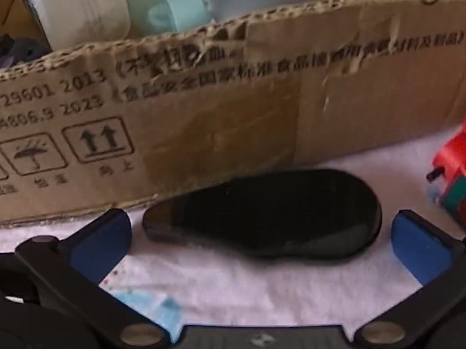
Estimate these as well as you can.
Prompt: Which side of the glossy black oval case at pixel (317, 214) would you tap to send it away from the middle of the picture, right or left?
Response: left

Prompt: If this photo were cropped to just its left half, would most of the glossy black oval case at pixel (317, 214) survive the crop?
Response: no

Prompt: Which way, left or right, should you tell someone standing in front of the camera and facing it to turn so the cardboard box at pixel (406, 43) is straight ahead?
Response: left

